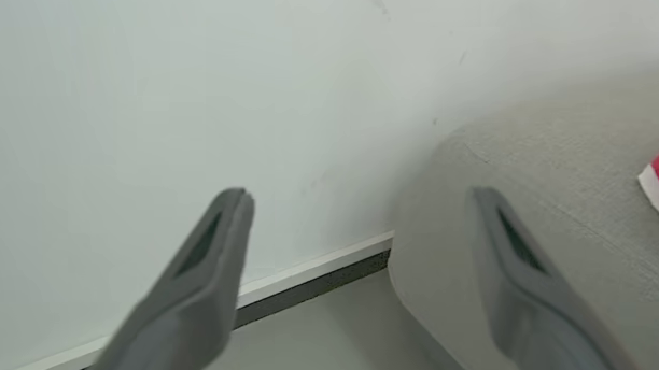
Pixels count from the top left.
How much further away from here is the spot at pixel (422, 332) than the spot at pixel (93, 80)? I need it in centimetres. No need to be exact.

20 centimetres

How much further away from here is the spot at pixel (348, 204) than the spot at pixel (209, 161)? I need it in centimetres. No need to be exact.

17 centimetres

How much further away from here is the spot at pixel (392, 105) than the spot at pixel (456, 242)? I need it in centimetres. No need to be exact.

13 centimetres

